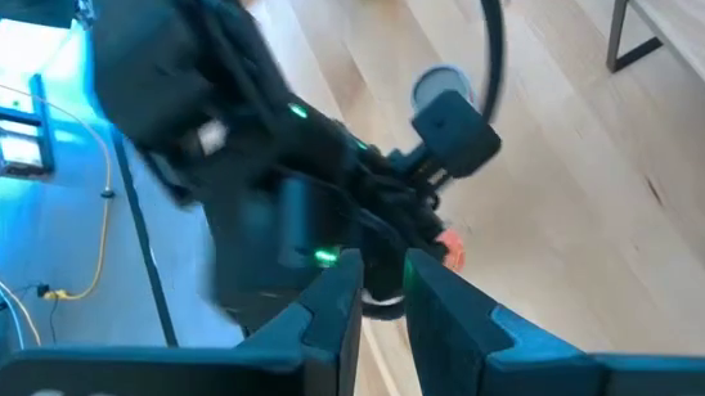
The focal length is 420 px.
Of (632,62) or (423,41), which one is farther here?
(423,41)

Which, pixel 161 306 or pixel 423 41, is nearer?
pixel 423 41

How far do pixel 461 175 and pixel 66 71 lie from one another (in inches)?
120.57

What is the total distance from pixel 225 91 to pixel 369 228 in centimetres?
10.3

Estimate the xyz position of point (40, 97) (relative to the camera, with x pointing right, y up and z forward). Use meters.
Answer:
(-2.056, 0.664, 2.658)

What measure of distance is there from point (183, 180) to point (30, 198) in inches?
126.47

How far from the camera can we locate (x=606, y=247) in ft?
1.30

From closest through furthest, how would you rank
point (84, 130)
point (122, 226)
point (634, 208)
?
point (634, 208) < point (122, 226) < point (84, 130)

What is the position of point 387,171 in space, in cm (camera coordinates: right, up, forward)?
(2.4, 1.8, 28.9)

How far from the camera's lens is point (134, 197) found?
216.6 centimetres

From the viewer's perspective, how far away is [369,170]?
0.27 metres

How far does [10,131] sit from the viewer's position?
2393mm

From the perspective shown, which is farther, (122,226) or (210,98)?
(122,226)

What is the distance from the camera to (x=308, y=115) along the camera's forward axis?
0.721ft

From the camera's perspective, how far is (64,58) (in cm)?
259.0

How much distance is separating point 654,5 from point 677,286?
9.50 inches

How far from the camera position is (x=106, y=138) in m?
2.33

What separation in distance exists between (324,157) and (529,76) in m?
0.32

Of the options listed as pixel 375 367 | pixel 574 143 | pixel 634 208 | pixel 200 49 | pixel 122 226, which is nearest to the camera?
pixel 200 49

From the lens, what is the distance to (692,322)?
36.0cm

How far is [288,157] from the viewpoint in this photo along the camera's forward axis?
200 millimetres

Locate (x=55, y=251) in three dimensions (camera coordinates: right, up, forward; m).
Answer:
(-1.810, -0.326, 2.475)

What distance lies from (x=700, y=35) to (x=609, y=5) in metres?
0.19
